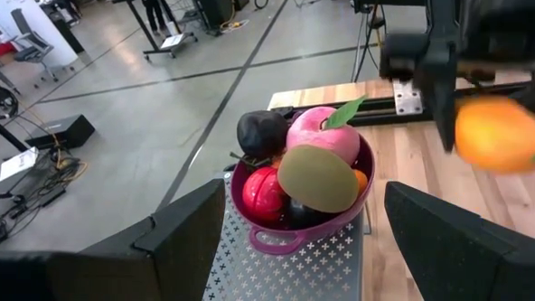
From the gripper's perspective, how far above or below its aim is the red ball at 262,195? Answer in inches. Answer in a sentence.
Move 3.6 inches down.
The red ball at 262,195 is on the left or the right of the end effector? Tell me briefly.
From what I can see, left.
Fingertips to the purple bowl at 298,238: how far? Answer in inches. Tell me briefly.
Around 5.6 inches to the purple bowl at 298,238.
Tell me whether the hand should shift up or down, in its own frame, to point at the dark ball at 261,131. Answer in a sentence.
It's down.
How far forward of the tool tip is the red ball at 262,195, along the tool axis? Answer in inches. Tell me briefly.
Approximately 6.0 inches.
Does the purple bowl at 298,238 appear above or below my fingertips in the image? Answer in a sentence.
The purple bowl at 298,238 appears below the fingertips in the image.
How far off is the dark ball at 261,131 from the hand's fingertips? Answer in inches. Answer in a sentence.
I estimate 7.8 inches.
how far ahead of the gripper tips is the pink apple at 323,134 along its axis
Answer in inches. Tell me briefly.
Approximately 6.7 inches.
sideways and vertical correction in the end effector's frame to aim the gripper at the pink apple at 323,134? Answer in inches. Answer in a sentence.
You'd move 1.3 inches right and 1.4 inches down.
